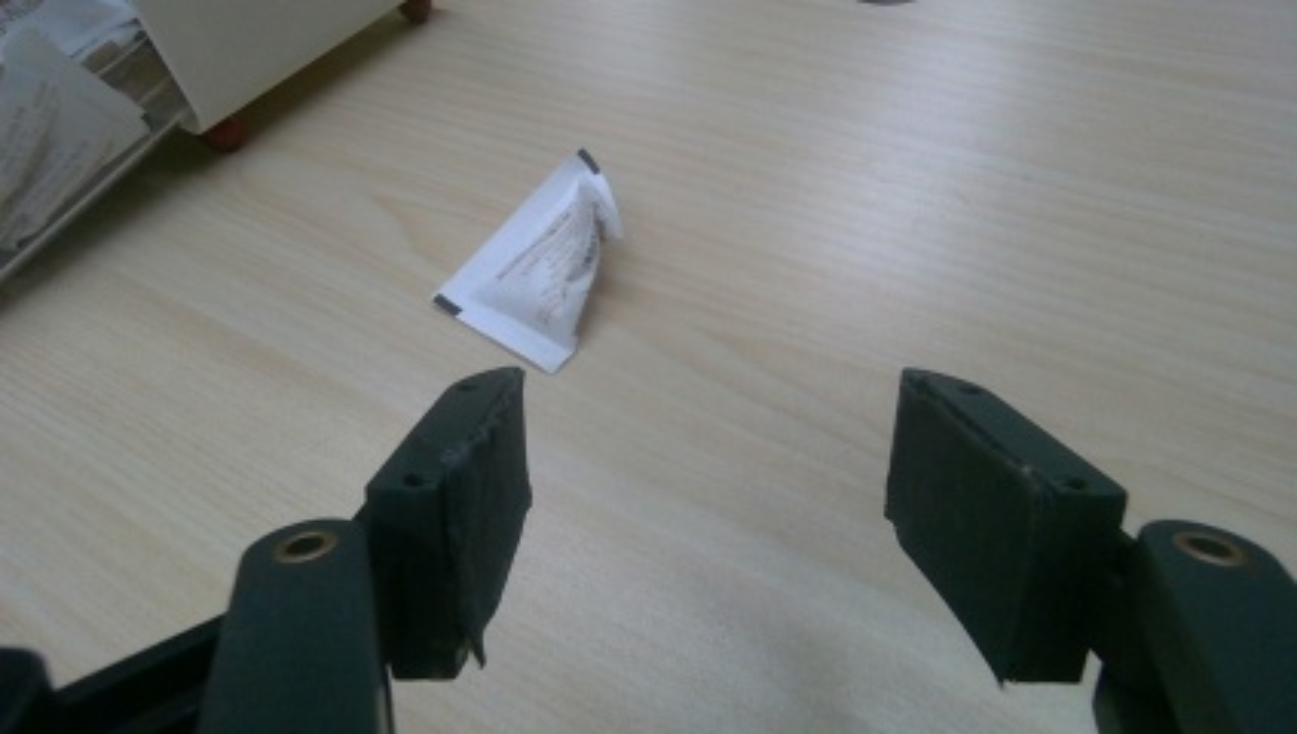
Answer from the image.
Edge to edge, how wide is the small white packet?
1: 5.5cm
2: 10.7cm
1
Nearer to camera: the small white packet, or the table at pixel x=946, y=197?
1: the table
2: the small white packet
2
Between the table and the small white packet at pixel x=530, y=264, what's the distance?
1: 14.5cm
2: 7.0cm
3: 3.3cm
1
